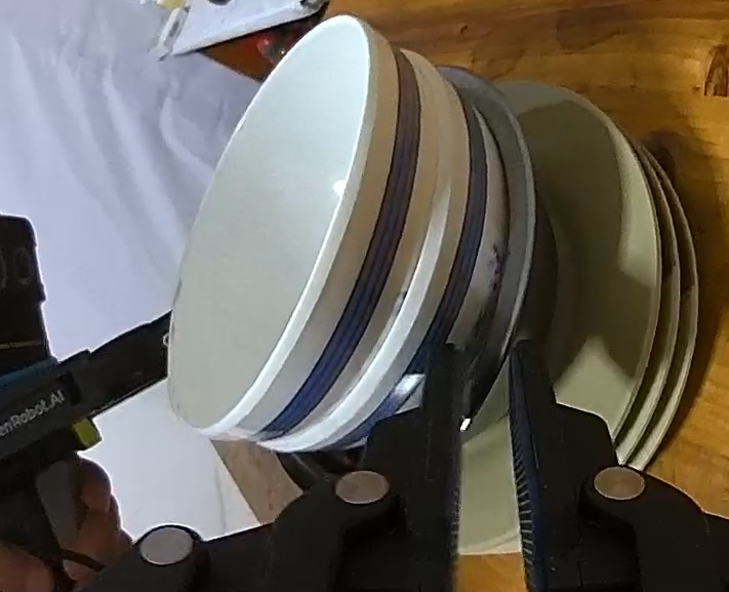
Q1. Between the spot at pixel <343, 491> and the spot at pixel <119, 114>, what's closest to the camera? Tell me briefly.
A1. the spot at pixel <343, 491>

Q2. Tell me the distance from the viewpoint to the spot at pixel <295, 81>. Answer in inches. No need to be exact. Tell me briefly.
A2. Somewhere near 7 inches.

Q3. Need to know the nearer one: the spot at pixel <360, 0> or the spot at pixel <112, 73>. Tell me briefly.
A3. Looks like the spot at pixel <360, 0>.

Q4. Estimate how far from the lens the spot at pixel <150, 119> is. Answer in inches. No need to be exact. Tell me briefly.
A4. 45 inches, roughly.

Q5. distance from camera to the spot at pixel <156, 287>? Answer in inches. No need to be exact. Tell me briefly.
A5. Close to 50 inches.

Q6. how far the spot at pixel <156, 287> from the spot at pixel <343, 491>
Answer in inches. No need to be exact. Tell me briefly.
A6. Around 50 inches, point to point.

